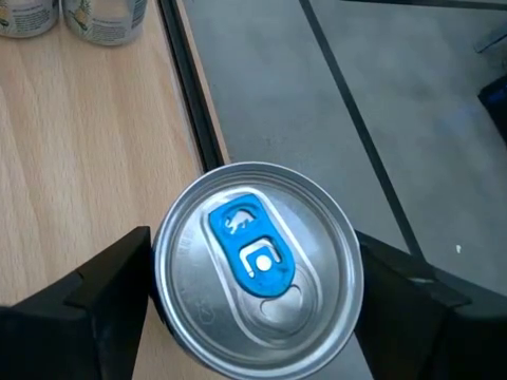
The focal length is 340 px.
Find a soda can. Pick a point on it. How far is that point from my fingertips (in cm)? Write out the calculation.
Where the fingertips would meet: at (243, 247), depth ≈ 10.9 cm
Soda can: at (257, 258), depth ≈ 8.4 cm
Ahead = object depth − fingertip depth = 8.4 − 10.9 = -2.5 cm
Right of the fingertips ≈ 0.1 cm
Down from the fingertips ≈ -0.1 cm
Distance = √(ahead² + right² + down²) = √((-2.5)² + 0.1² + (-0.1)²) = 2.5 cm
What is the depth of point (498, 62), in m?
2.380
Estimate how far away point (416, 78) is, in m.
2.020
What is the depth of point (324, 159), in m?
1.574
